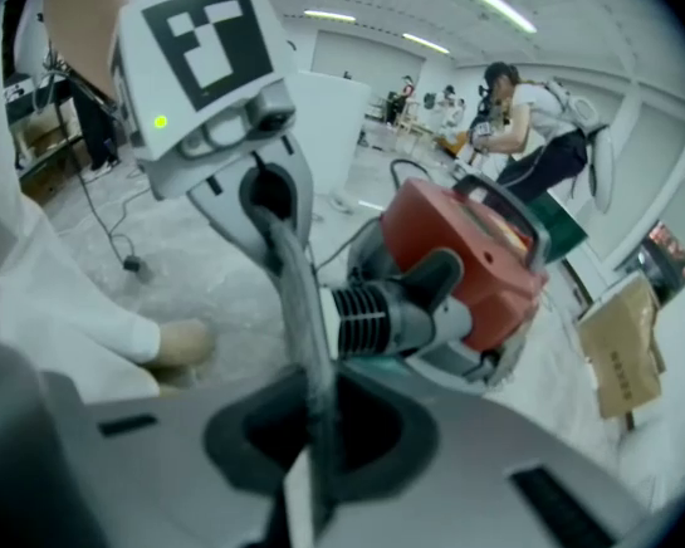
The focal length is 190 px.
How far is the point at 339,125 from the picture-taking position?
2.471 ft

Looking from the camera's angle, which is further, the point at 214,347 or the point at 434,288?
the point at 214,347

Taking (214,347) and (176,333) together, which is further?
(214,347)

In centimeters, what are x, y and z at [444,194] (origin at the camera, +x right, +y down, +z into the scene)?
(11.6, -8.9, 19.4)

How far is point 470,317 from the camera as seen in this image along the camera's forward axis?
0.488 ft

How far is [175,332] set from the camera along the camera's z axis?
0.337 metres

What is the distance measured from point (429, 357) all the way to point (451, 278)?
0.355 ft

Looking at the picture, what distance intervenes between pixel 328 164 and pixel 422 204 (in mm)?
906

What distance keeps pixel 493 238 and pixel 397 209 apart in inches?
3.99

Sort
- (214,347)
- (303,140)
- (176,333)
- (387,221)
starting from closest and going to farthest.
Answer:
1. (387,221)
2. (176,333)
3. (214,347)
4. (303,140)

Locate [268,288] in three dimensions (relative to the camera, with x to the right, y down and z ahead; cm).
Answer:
(-23.0, 4.6, 56.0)

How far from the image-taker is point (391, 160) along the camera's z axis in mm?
1888

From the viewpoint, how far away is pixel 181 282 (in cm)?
48.2

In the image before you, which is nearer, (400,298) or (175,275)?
(400,298)

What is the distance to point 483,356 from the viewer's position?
0.165 meters

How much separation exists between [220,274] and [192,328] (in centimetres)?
21.6

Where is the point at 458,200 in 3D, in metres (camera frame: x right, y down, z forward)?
(0.139, -0.087, 0.202)

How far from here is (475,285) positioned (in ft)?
0.427

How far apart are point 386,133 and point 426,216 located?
431.0 centimetres

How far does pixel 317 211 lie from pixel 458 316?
0.840 m

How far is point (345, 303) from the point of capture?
0.130 meters

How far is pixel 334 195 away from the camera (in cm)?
94.5

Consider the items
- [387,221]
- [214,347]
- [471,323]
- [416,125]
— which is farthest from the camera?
[416,125]
